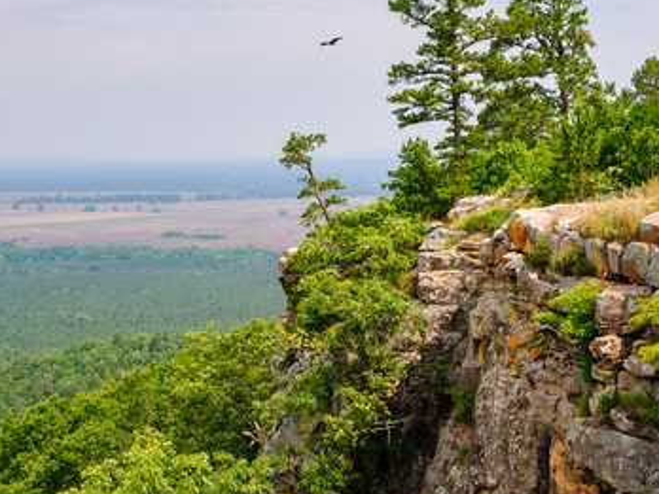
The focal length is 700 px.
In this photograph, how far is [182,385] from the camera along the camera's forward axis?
25.6 metres

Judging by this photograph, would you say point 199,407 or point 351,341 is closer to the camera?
point 351,341

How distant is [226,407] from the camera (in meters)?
25.8

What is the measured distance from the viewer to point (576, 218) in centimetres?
1329

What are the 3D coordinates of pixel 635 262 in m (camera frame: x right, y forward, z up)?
(4.88, 10.78, -0.24)

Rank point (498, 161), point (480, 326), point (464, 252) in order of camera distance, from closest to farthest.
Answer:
point (480, 326)
point (464, 252)
point (498, 161)

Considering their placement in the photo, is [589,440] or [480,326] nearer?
[589,440]

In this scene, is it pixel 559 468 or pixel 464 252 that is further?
pixel 464 252

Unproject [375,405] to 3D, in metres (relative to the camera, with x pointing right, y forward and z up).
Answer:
(1.22, 17.92, -4.08)

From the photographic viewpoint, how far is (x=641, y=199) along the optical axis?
41.3 ft

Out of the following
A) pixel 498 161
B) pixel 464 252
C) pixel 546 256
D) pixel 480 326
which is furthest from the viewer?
pixel 498 161

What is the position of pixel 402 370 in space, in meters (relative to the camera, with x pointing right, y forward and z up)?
(1.88, 17.70, -3.13)

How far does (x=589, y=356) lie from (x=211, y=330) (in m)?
19.9

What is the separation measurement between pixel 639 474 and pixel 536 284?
15.7ft

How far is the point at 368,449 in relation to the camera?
747 inches

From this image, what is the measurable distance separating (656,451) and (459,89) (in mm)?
19913

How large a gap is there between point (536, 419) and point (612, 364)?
2740 millimetres

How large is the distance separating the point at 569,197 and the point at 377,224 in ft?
19.6

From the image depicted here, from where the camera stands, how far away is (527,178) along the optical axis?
21.7 m

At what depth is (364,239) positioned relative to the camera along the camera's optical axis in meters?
19.7

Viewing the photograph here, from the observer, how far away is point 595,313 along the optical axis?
431 inches

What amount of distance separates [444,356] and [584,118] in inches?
282

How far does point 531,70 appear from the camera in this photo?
27.7 m
